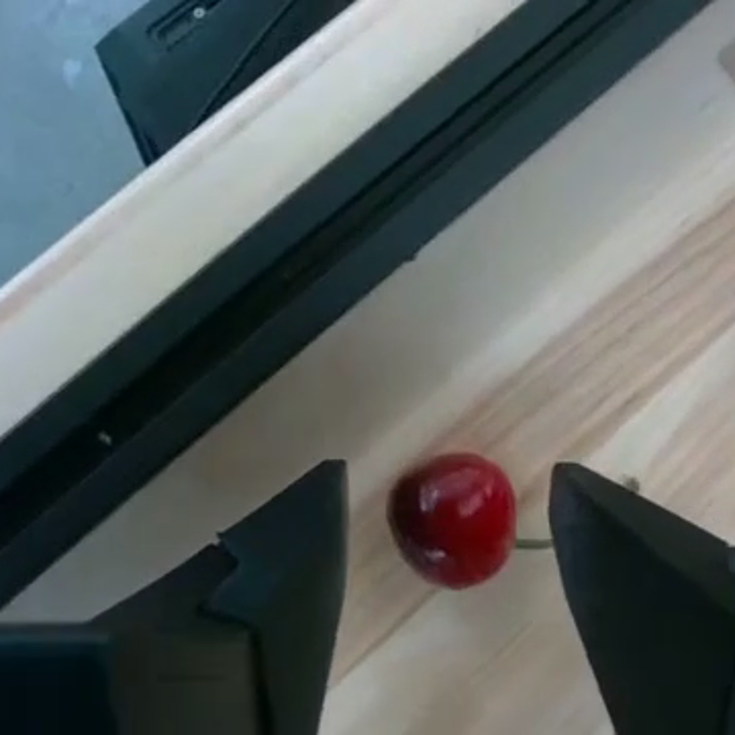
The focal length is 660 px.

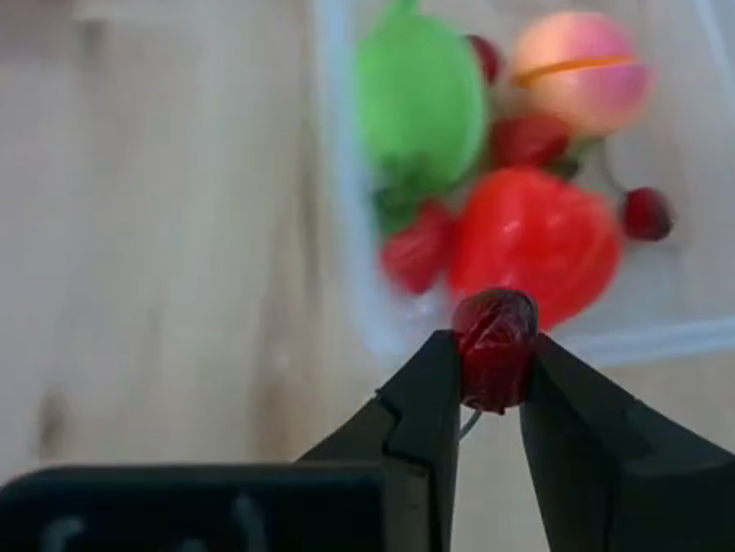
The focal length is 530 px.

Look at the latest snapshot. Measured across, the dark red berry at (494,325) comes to 0.014m.
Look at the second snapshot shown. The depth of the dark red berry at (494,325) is 0.095m.
